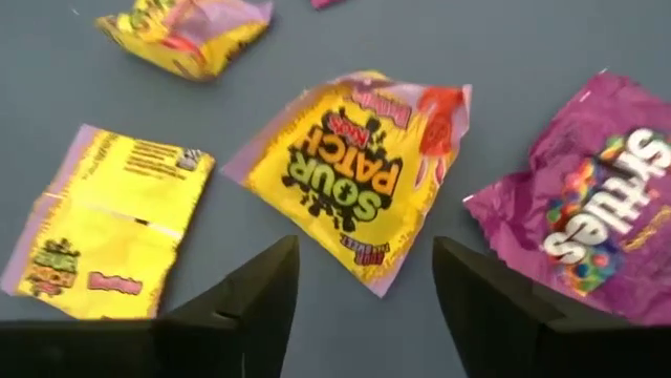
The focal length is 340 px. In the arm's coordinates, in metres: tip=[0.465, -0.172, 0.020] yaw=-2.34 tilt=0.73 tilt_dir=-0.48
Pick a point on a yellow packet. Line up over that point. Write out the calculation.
Yellow packet: at (351, 180)
Spot straight below the gripper: (374, 252)
Error right in the image ≈ -0.005 m
Error up in the image ≈ 0.022 m
Image right, in the arm's axes = (cos(yaw), sin(yaw)) = (cos(-2.34), sin(-2.34)) = (-0.696, -0.718)
Image up, in the arm's axes = (-sin(yaw), cos(yaw)) = (0.718, -0.696)
Move = error right · image right + error up · image up = -0.005 · (-0.696, -0.718) + 0.022 · (0.718, -0.696) = (0.019, -0.012) m
Goal = tip + move = (0.465, -0.172) + (0.019, -0.012) = (0.484, -0.184) m
Length of the move = √(0.019² + (-0.012)²) = 0.022 m
Lined up before moving (within 0.02 m)? 0.022 ≥ 0.02, so no
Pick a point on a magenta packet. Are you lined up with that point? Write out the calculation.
Magenta packet: at (587, 210)
Spot straight below the gripper: (374, 252)
Error right in the image ≈ 0.069 m
Error up in the image ≈ 0.011 m
Image right, in the arm's axes = (cos(yaw), sin(yaw)) = (cos(-2.34), sin(-2.34)) = (-0.696, -0.718)
Image up, in the arm's axes = (-sin(yaw), cos(yaw)) = (0.718, -0.696)
Move = error right · image right + error up · image up = 0.069 · (-0.696, -0.718) + 0.011 · (0.718, -0.696) = (-0.040, -0.057) m
Goal = tip + move = (0.465, -0.172) + (-0.040, -0.057) = (0.425, -0.229) m
Length of the move = √((-0.040)² + (-0.057)²) = 0.070 m
Lined up (within 0.02 m)? 0.070 ≥ 0.02, so no
